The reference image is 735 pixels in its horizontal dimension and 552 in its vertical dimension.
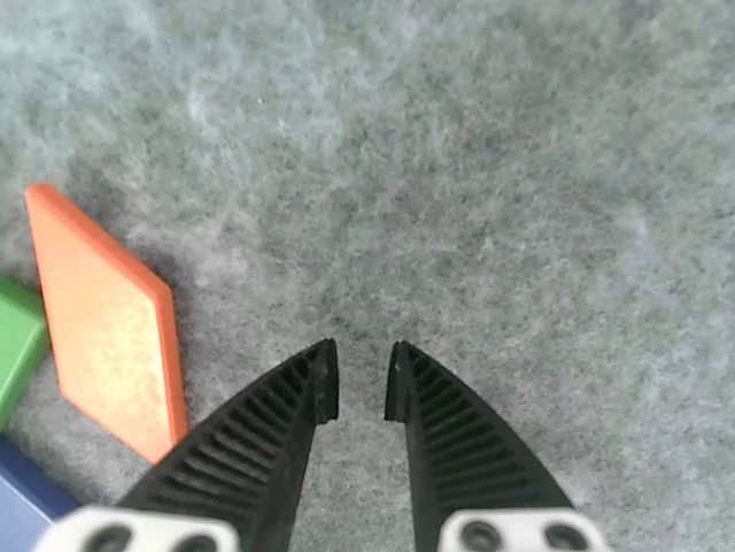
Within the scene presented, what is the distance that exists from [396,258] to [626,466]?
8.4cm

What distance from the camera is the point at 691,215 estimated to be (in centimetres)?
12.3

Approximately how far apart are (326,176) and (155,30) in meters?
0.05

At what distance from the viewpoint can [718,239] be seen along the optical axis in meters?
0.12

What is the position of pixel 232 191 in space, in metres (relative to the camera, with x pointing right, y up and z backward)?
(-0.033, 0.019, -0.118)

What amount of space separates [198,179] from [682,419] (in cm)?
13.5

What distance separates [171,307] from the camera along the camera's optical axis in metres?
0.12

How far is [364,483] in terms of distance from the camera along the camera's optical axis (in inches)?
5.37

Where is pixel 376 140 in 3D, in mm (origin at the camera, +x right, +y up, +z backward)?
(-1, 30, -116)

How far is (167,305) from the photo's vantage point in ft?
0.38

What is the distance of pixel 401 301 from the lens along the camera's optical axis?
125mm

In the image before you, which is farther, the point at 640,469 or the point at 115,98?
the point at 640,469

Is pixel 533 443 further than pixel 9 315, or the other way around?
pixel 533 443

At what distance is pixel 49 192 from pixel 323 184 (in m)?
0.06

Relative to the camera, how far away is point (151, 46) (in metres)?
0.11

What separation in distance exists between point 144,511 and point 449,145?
0.298ft

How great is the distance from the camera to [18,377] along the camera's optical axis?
119 millimetres

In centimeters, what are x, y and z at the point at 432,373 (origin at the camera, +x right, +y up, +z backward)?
(1.1, -2.1, -11.3)

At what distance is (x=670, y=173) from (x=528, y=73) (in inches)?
1.60

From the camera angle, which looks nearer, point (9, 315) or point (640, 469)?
point (9, 315)

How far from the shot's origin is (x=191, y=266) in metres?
0.12
